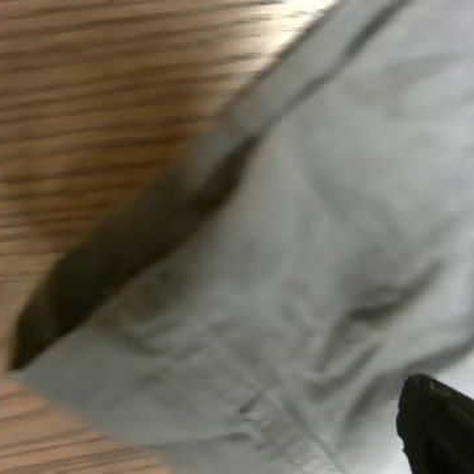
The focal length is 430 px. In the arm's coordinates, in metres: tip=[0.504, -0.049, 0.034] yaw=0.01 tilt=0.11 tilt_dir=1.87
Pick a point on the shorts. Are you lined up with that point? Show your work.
Shorts: at (408, 198)
Going straight down, the gripper lands at: (200, 304)
Gap right in the picture ≈ 0.057 m
Gap up in the picture ≈ 0.035 m
Picture right, in the arm's axes = (cos(yaw), sin(yaw)) = (cos(0.01), sin(0.01)) = (1.000, 0.010)
Picture up, in the arm's axes = (-sin(yaw), cos(yaw)) = (-0.010, 1.000)
Move = gap right × picture right + gap up × picture up = 0.057 × (1.000, 0.010) + 0.035 × (-0.010, 1.000) = (0.057, 0.036) m
Goal = tip + move = (0.504, -0.049) + (0.057, 0.036) = (0.561, -0.013) m
Length of the move = √(0.057² + 0.036²) = 0.067 m
Lined up (within 0.02 m)? 0.067 ≥ 0.02, so no
